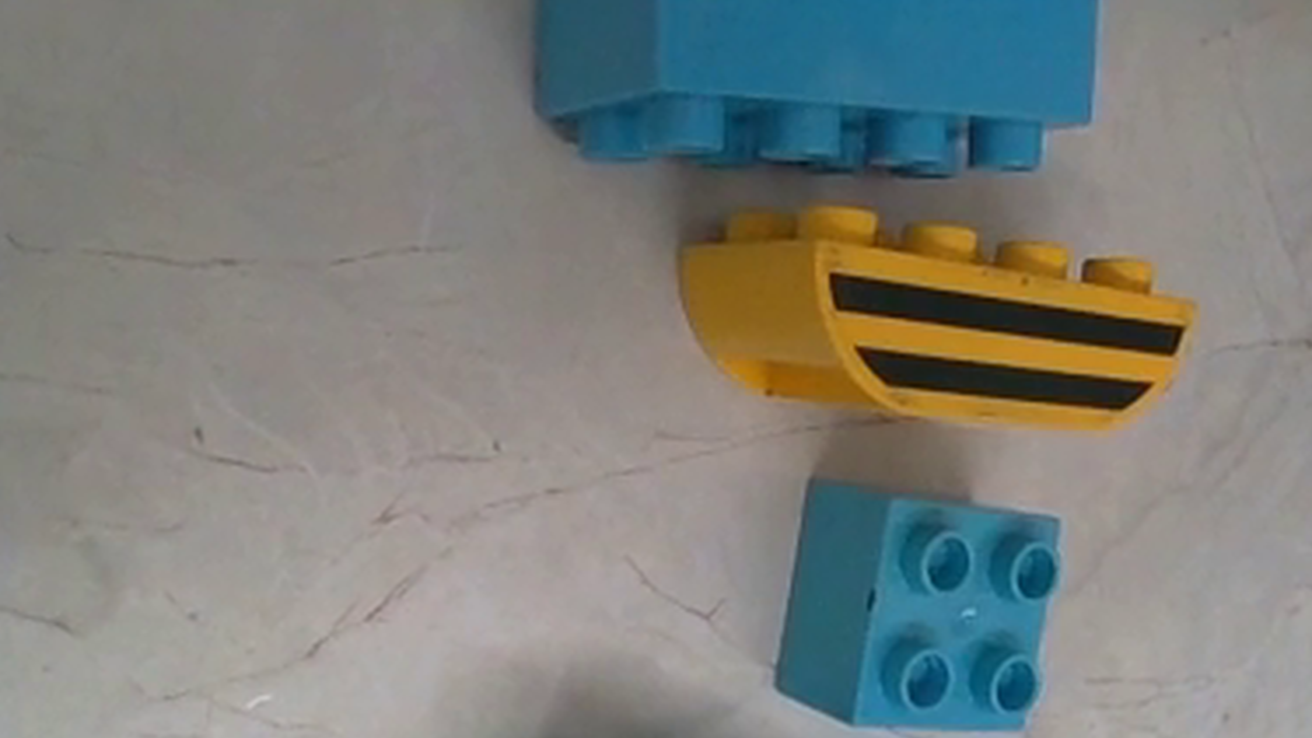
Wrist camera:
camera-frame move from the long blue brick at (816, 40) to the yellow striped curved brick at (932, 316): 1.6 centimeters right, 2.9 centimeters down and 1.2 centimeters forward
Vertical direction in the photo, the yellow striped curved brick at (932, 316) to the small blue square brick at (921, 610): down.
